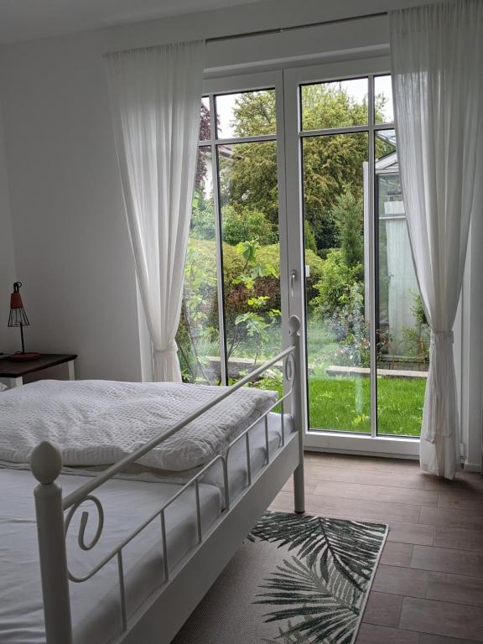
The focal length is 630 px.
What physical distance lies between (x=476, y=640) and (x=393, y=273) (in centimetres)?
195

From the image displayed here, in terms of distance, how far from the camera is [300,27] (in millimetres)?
3307

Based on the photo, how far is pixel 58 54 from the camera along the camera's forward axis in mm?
3781

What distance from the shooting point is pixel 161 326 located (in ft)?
12.1

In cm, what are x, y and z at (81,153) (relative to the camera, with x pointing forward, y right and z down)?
(381, -96, -102)

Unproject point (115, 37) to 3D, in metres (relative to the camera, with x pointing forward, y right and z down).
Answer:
(3.64, -0.73, -1.64)

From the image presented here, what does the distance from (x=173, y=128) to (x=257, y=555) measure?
226cm

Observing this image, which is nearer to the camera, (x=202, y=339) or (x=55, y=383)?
(x=55, y=383)

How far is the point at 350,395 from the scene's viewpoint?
12.0 ft

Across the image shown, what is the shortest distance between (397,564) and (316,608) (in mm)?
449

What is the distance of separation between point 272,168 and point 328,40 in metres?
0.73

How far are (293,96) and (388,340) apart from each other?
1.44 meters

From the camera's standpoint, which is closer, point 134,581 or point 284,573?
point 134,581

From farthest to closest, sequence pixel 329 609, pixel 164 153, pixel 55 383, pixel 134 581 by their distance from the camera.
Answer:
pixel 164 153, pixel 55 383, pixel 329 609, pixel 134 581

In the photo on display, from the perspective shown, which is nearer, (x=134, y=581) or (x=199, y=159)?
(x=134, y=581)

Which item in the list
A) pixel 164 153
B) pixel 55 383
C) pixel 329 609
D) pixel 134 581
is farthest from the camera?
pixel 164 153

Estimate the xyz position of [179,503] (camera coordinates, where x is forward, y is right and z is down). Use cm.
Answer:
(183, -18, 53)

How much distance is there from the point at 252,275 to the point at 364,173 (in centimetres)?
86

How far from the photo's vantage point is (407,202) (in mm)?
3164

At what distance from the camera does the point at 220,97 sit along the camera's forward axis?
3658mm

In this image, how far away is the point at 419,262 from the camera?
3191mm

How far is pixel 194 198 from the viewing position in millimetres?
3768

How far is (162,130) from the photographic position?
353cm
